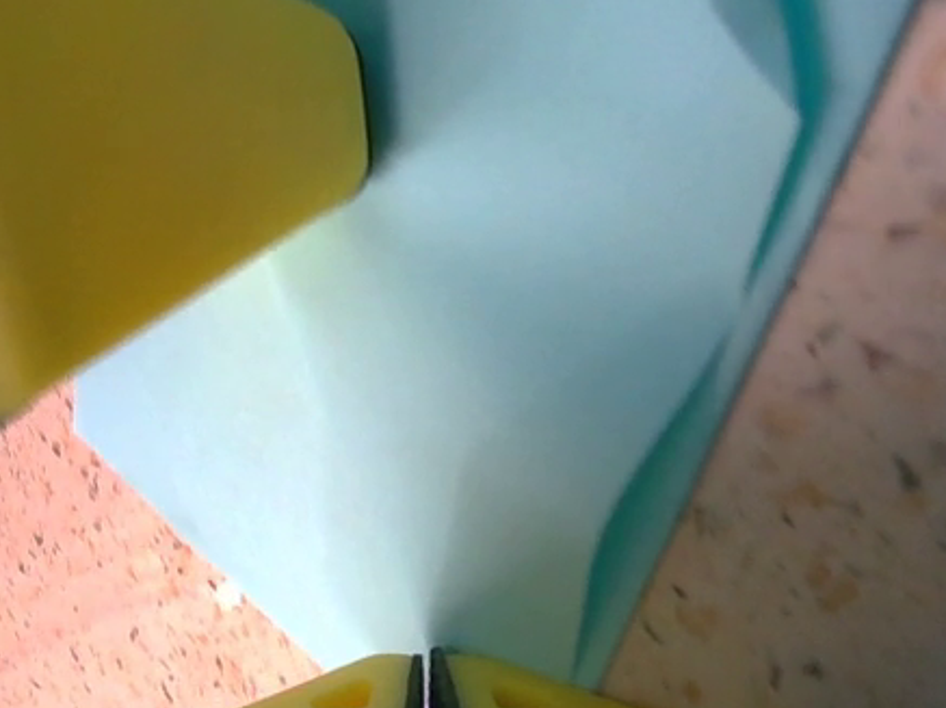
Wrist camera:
- What is the up/down distance the TCP must travel in the tool frame to align with the creased paper @ x=524, y=330?
Options: down 4 centimeters | up 4 centimeters
- up 4 centimeters
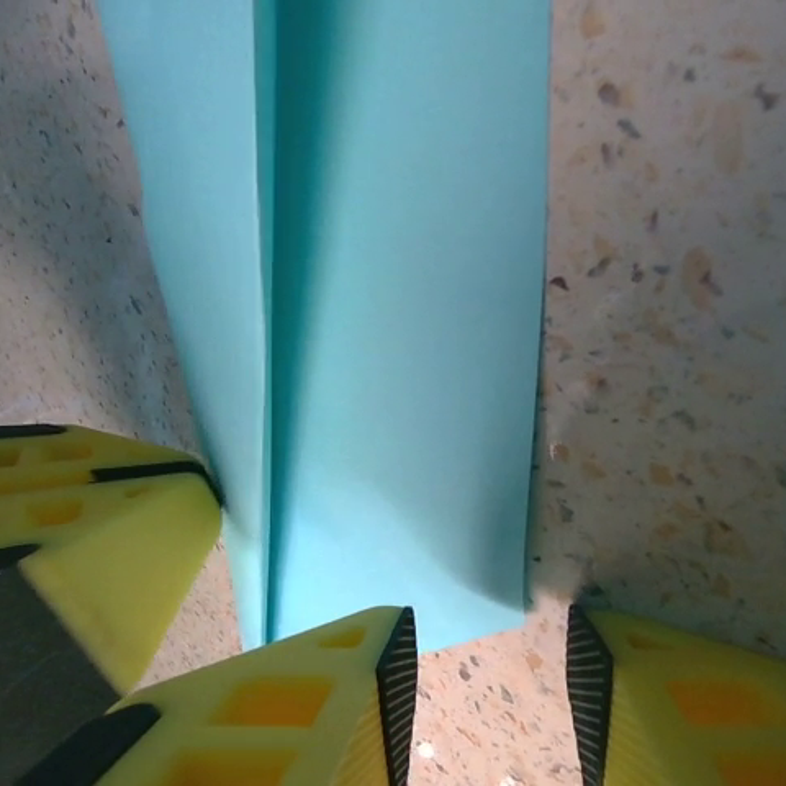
- What is the up/down distance the TCP must travel in the tool frame to align with the paper @ x=383, y=295?
Options: down 4 centimeters | up 4 centimeters
- up 4 centimeters
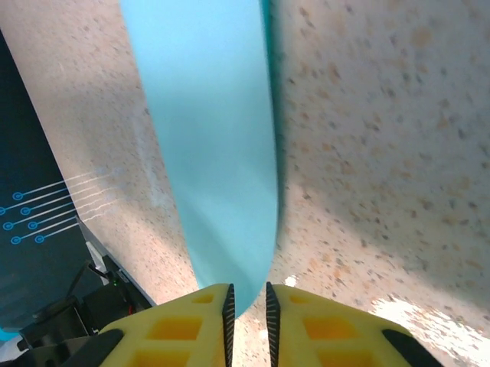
- What is the up/down distance the TCP must travel in the tool frame to align with the paper @ x=214, y=138?
Options: down 3 centimeters | up 3 centimeters
- up 3 centimeters
